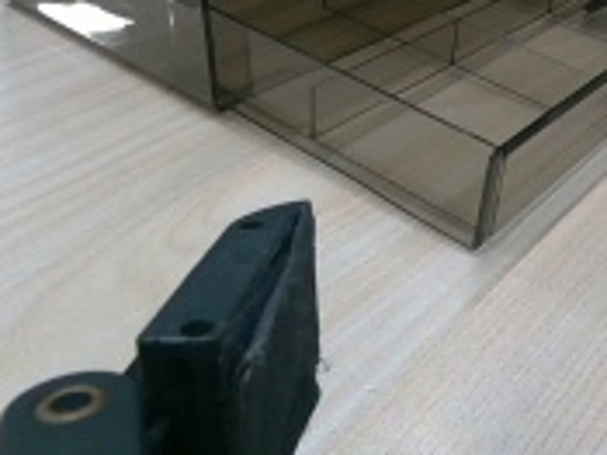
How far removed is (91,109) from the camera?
25.5cm

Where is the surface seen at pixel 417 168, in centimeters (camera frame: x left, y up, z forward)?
(-3.1, 1.6, 20.0)

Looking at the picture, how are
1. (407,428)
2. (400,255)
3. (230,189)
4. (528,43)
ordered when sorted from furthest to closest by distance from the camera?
(528,43), (230,189), (400,255), (407,428)

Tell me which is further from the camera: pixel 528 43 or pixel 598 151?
pixel 528 43

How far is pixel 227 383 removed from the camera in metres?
0.069

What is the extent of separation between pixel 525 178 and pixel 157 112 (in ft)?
0.399

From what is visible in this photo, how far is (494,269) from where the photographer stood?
189 mm

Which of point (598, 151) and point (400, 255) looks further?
point (598, 151)

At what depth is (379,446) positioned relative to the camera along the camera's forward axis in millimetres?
150

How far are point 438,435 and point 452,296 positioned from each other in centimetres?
4.0

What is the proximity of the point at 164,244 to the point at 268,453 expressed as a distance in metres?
0.128

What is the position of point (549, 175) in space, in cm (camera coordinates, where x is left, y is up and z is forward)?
(-7.1, 1.5, 21.0)

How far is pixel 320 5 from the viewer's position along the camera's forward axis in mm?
262

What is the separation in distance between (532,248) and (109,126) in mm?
135

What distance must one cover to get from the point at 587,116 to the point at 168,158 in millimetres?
124

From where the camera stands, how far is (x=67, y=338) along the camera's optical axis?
0.581 feet

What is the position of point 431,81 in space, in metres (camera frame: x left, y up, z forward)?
(-0.046, 0.052, 0.265)

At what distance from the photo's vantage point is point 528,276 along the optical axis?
18.6cm

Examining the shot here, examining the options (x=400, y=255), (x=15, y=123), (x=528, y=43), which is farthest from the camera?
(x=528, y=43)

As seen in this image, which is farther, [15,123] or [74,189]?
[15,123]

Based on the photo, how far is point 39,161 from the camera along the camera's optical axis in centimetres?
23.3

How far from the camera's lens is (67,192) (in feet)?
0.724

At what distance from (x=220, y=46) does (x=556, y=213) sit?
0.112 meters
